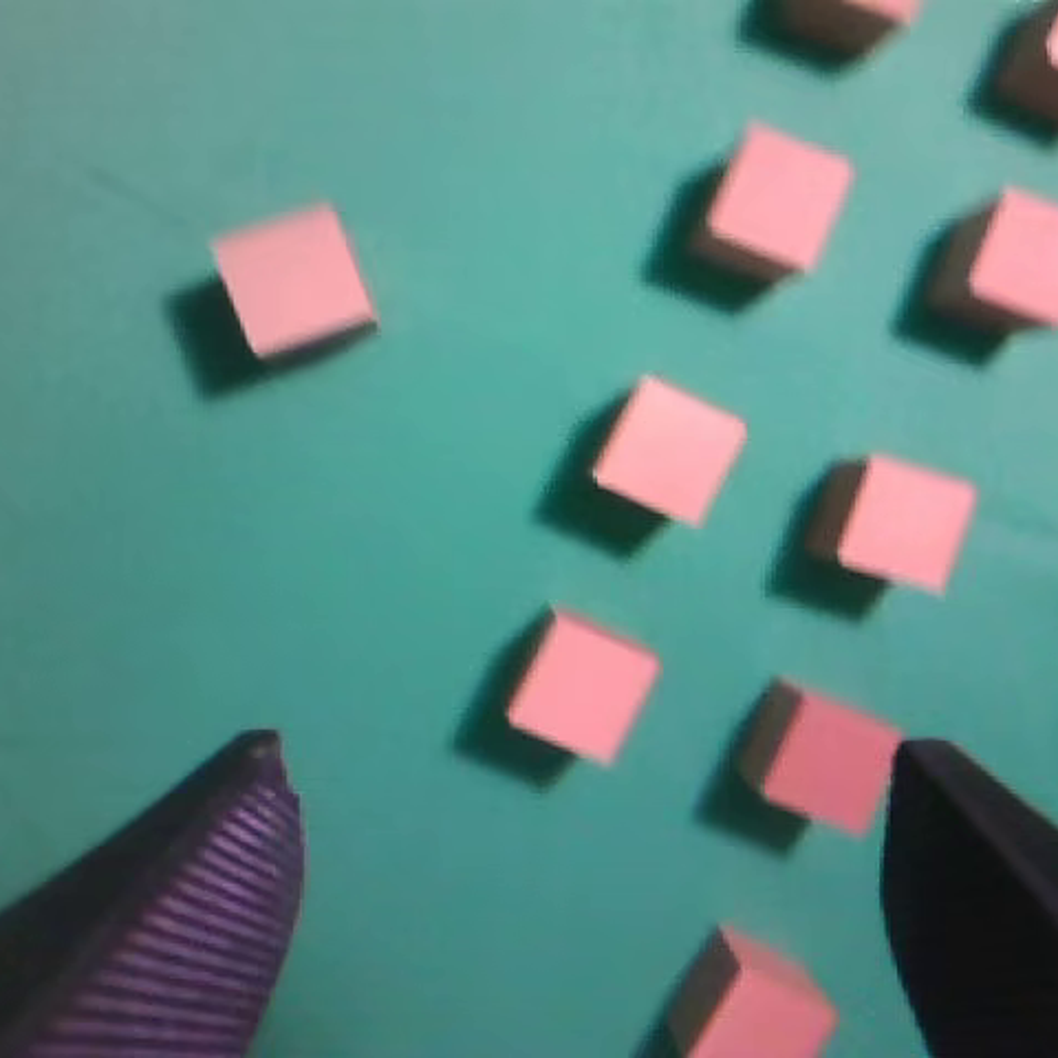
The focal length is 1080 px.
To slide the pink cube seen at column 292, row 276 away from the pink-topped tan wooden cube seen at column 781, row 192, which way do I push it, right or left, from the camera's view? left
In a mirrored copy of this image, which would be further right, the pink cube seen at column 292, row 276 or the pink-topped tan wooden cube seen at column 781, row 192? the pink cube
